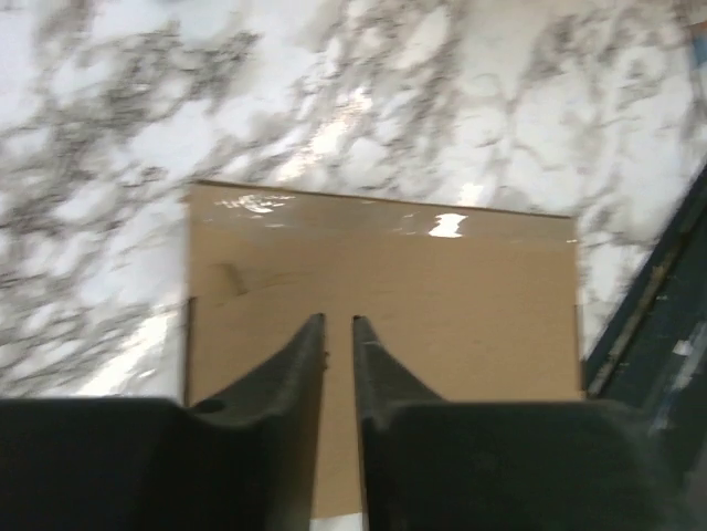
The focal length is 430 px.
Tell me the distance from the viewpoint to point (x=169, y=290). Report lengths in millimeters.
About 280mm
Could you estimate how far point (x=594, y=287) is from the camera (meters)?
About 0.390m
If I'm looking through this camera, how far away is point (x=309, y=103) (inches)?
About 12.6in
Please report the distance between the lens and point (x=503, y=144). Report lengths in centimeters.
About 37.2cm
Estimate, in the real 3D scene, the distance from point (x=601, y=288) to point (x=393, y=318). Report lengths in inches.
About 9.5in
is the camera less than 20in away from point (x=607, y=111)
Yes
